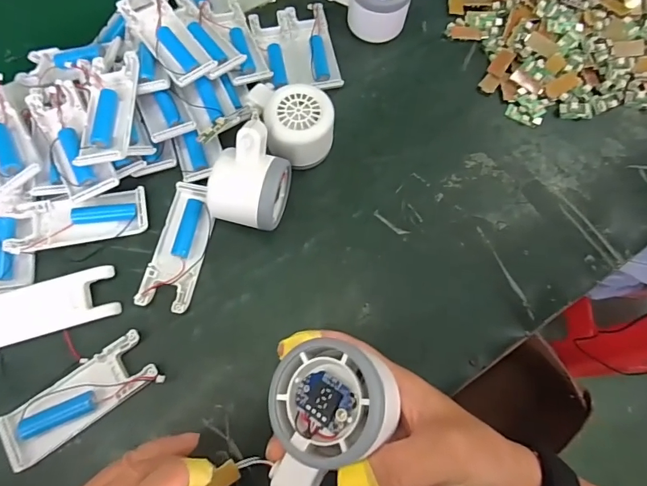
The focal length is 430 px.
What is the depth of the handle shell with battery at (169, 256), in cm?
35.3
